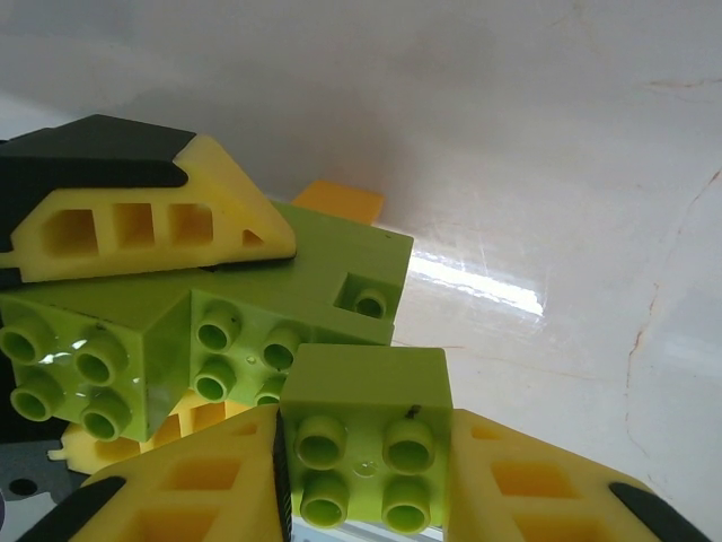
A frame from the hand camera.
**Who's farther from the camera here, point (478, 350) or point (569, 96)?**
point (478, 350)

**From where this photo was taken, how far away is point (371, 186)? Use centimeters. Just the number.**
19.2

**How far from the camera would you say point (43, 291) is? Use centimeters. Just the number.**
9.2

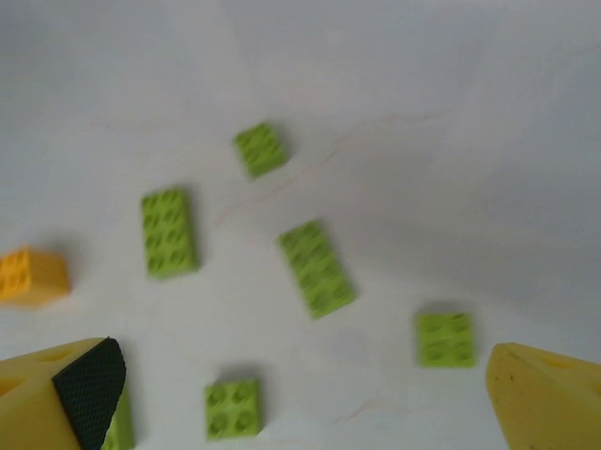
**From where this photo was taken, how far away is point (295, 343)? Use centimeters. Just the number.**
25.0

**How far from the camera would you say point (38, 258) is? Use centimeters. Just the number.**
26.5

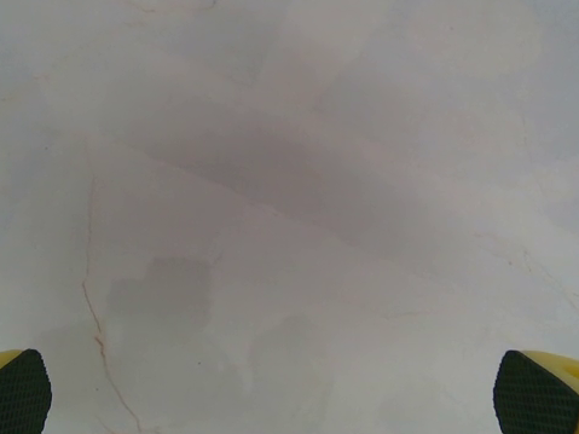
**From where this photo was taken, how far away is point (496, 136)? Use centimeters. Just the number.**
19.2

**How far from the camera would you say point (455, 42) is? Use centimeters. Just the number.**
19.4

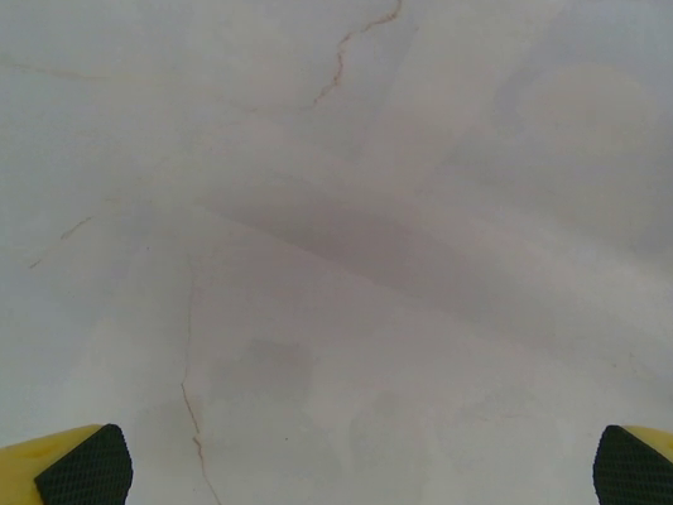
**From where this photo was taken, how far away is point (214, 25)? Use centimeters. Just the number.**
18.7

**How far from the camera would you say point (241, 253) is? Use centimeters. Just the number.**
16.8

